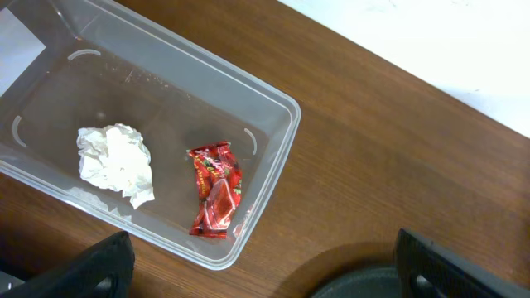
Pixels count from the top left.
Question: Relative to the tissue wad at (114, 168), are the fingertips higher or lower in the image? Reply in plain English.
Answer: The fingertips are lower in the image.

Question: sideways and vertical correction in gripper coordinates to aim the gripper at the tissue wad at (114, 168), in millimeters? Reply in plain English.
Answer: To line the gripper up with the tissue wad at (114, 168) in its own frame, it should move 167 mm to the left and 76 mm down.

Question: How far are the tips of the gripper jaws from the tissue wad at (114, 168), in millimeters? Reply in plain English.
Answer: Measured from the fingertips, the tissue wad at (114, 168) is 260 mm away.

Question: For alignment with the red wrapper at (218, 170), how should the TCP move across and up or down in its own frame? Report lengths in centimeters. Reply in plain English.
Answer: To line the gripper up with the red wrapper at (218, 170) in its own frame, it should move 5.7 cm to the left and 9.2 cm down.

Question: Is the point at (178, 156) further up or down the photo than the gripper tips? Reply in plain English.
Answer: In the photo, the point at (178, 156) appears further up.

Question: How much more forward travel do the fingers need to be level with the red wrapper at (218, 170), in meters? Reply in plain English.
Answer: In the pointing direction, the distance still to close between the jaws and the red wrapper at (218, 170) is 0.207 m.

